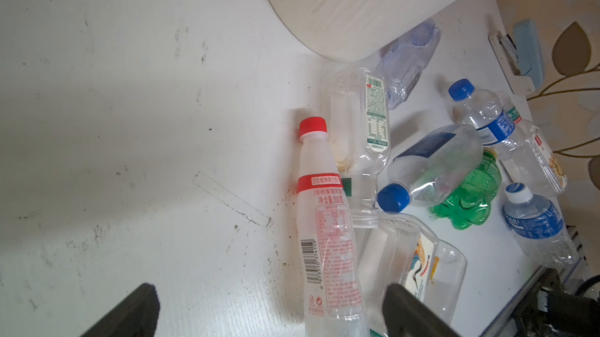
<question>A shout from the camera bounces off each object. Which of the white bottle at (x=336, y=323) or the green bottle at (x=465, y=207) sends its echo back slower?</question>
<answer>the green bottle</answer>
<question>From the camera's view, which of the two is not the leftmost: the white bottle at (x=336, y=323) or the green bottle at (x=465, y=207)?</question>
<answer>the green bottle</answer>
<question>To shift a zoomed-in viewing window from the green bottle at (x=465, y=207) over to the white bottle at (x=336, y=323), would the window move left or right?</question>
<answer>left</answer>
